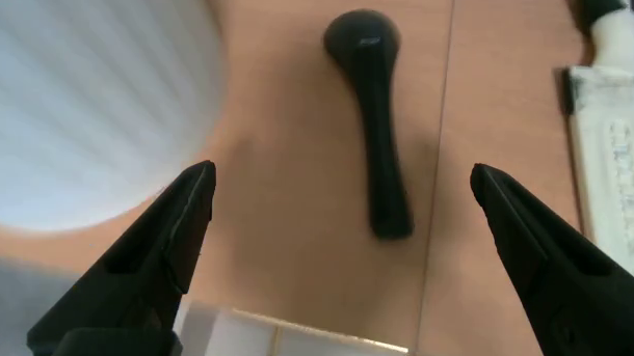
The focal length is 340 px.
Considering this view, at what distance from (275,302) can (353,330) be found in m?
0.041

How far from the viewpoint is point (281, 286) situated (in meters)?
0.174

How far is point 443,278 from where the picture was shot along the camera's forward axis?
173mm

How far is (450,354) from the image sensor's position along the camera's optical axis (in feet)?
0.534

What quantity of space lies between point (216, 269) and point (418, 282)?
106mm

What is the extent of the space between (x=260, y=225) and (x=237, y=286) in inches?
1.32

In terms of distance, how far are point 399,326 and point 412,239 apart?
4.4 centimetres

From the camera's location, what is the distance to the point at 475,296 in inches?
6.66

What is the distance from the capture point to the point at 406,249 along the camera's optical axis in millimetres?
179

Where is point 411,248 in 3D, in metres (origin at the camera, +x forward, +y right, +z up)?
(0.179, 0.050, -0.038)

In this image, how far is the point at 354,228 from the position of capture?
18.5 centimetres

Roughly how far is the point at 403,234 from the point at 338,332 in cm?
6.0

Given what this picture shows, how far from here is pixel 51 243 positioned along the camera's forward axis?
190mm

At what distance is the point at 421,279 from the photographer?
17.3cm

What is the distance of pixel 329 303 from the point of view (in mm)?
171

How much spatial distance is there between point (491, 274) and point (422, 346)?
51 millimetres

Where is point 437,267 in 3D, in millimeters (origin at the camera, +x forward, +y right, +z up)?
(175, 62, -47)

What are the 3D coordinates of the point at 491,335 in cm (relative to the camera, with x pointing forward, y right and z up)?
(16.3, 8.5, -7.7)
